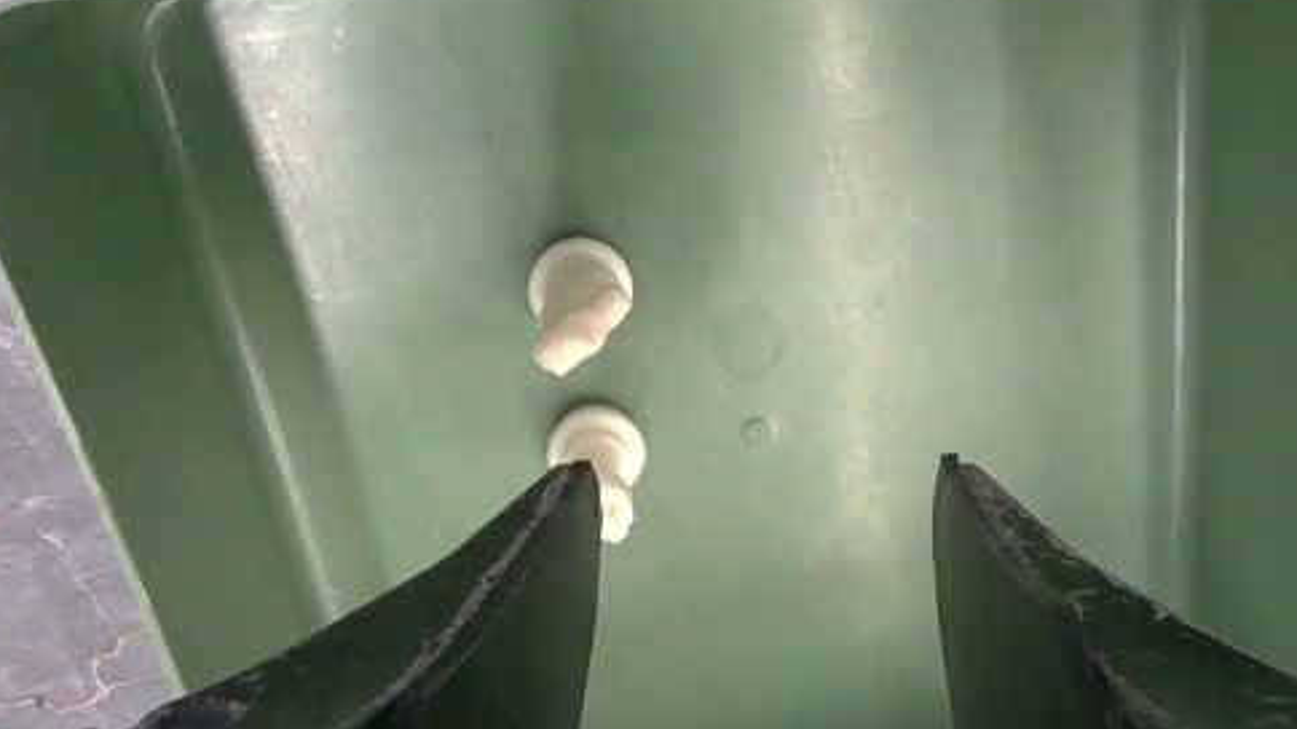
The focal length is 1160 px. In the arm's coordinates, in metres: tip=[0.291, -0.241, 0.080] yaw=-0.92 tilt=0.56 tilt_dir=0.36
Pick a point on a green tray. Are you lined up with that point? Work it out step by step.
Green tray: at (971, 124)
Spot straight below the gripper: (701, 324)
Offset right in the image ≈ 0.049 m
Offset up in the image ≈ 0.035 m
Image right, in the arm's axes = (cos(yaw), sin(yaw)) = (cos(-0.92), sin(-0.92)) = (0.606, -0.796)
Image up, in the arm's axes = (-sin(yaw), cos(yaw)) = (0.796, 0.606)
Move = offset right * image right + offset up * image up = 0.049 * (0.606, -0.796) + 0.035 * (0.796, 0.606) = (0.058, -0.018) m
Goal = tip + move = (0.291, -0.241) + (0.058, -0.018) = (0.349, -0.259) m
Distance to move = sqrt(0.058^2 + (-0.018)^2) = 0.061 m
Lined up (within 0.02 m)? 0.061 >= 0.02, so no
